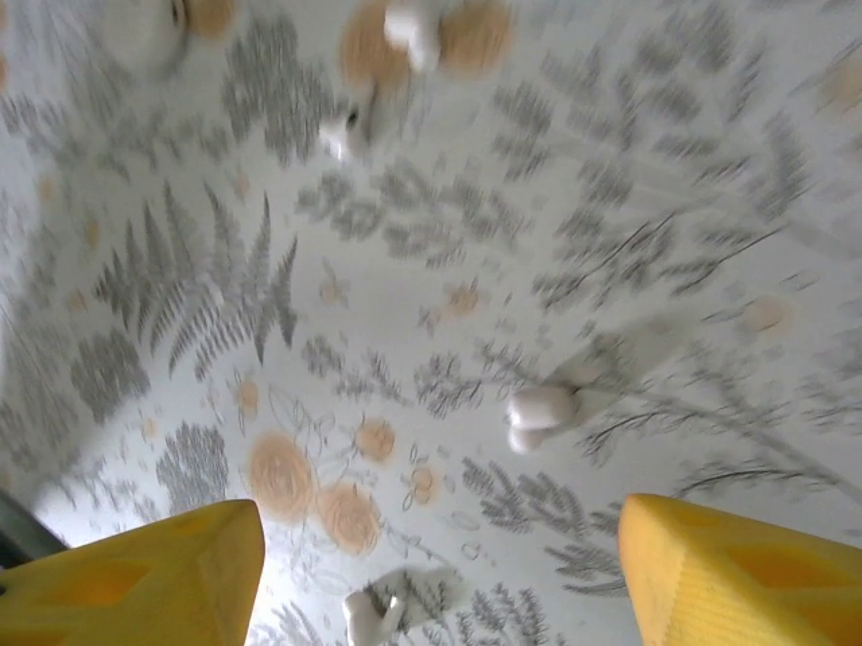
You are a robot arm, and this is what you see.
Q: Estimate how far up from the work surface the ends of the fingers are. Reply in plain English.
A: The drop is 99 mm.
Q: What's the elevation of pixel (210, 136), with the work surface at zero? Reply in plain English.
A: It's 0 mm up.
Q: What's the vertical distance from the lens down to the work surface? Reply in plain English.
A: The camera is at 182 mm.
